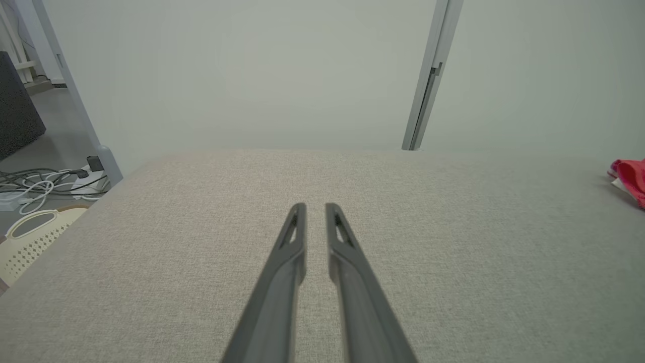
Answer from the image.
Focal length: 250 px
Check whether the distance from the camera to the spot at pixel (379,131) exceeds 40 centimetres.
[1] Yes
[2] No
=> [1]
Estimate the distance from the camera to the spot at pixel (355,121).
[1] 75.8 centimetres
[2] 147.4 centimetres
[3] 286.5 centimetres
=> [1]
From where this photo was taken, how far away is the spot at pixel (566,204)?
[1] 35.9 centimetres
[2] 77.7 centimetres
=> [1]
Distance from the spot at pixel (283,43) to the spot at pixel (566,204)?
[1] 40.2 centimetres
[2] 67.7 centimetres
[3] 114.0 centimetres
[4] 23.9 centimetres
=> [2]
